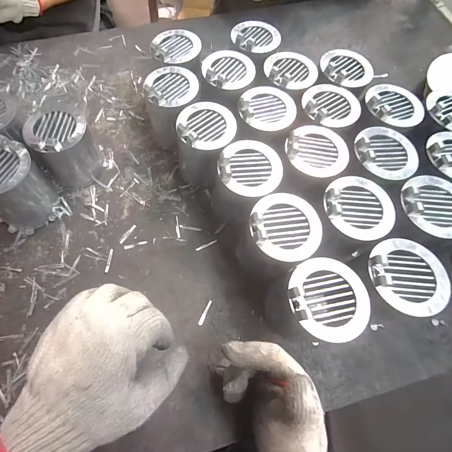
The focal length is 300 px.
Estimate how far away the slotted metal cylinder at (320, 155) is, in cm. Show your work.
Opposite edges: (285, 151), (348, 151)
True size ~ 9.1 cm
Apparent size = 348 - 285 = 63 px
Depth = focal length * true size / apparent size = 300 * 9.1 / 63 = 43.3 cm
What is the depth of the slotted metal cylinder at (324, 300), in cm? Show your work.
Opposite edges: (264, 304), (370, 304)
True size ~ 13.2 cm
Apparent size = 370 - 264 = 106 px
Depth = focal length * true size / apparent size = 300 * 13.2 / 106 = 37.4 cm
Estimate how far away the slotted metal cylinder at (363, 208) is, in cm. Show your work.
Opposite edges: (323, 208), (394, 208)
True size ~ 9.0 cm
Apparent size = 394 - 323 = 71 px
Depth = focal length * true size / apparent size = 300 * 9.0 / 71 = 38.0 cm
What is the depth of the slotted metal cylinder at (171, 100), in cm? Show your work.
Opposite edges: (171, 66), (171, 150)
True size ~ 14.7 cm
Apparent size = 150 - 66 = 84 px
Depth = focal length * true size / apparent size = 300 * 14.7 / 84 = 52.5 cm
